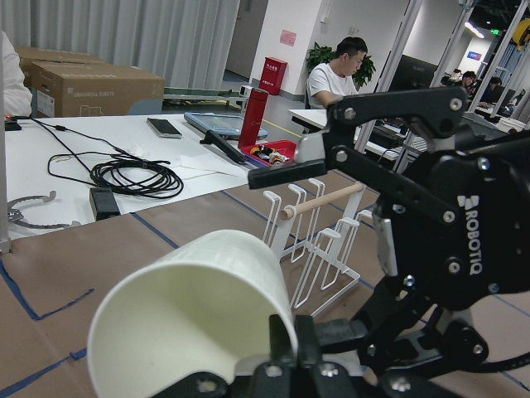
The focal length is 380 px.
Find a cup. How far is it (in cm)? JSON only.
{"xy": [192, 313], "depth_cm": 20.2}
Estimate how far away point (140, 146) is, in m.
1.187
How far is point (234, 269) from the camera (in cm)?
14.2
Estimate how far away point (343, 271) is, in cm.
72.0
